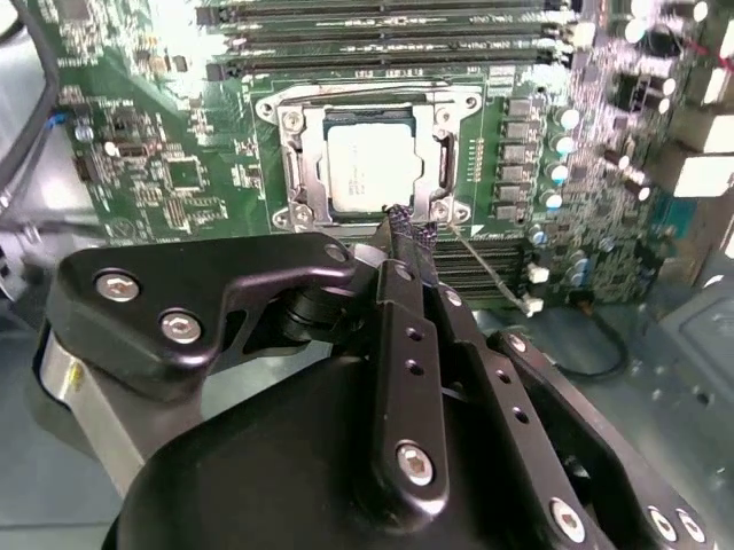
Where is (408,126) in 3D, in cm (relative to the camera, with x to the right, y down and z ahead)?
(2.0, -6.6, 20.6)

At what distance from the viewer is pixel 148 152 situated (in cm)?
20.7

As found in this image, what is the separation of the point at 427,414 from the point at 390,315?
0.088 ft

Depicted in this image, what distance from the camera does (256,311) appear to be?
0.10 meters

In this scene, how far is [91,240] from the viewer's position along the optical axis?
259 millimetres

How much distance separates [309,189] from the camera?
0.730ft

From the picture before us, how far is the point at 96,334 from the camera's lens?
6.6cm

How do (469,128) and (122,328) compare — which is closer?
(122,328)

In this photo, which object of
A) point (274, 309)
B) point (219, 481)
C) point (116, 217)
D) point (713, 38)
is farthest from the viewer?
point (116, 217)

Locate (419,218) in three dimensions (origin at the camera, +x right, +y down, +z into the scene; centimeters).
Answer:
(2.7, -2.8, 23.1)

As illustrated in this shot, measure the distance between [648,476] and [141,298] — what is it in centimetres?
9.8

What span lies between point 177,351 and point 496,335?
0.268 feet

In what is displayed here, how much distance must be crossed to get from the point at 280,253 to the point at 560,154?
17.4 cm

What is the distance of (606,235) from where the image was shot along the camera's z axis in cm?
24.6

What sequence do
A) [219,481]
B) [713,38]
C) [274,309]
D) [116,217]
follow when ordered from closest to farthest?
[219,481]
[274,309]
[713,38]
[116,217]

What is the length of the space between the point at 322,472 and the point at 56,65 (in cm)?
21.1

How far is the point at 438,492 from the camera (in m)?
0.06

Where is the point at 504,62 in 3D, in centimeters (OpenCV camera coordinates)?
(6.1, -9.2, 19.8)

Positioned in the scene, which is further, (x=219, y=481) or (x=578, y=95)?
(x=578, y=95)

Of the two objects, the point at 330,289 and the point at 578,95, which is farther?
the point at 578,95

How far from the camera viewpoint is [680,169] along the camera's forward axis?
199mm

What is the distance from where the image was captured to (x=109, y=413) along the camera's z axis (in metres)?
0.07

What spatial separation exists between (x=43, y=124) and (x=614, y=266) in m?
0.29
